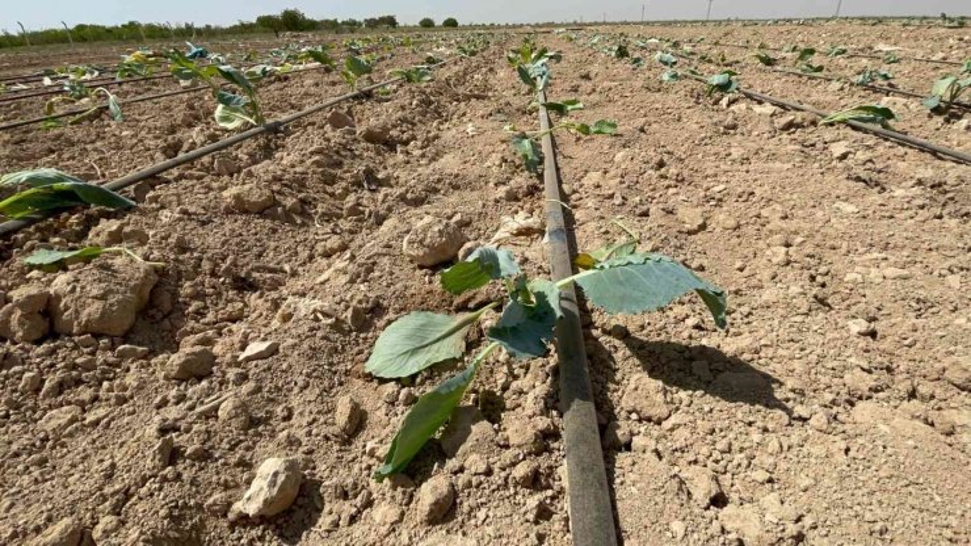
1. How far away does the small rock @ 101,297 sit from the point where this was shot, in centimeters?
Roughly 39.0 centimetres.
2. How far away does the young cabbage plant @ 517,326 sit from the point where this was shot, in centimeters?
Roughly 33.1 centimetres.
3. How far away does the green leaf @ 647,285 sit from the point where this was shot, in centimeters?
Roughly 31.7 centimetres.
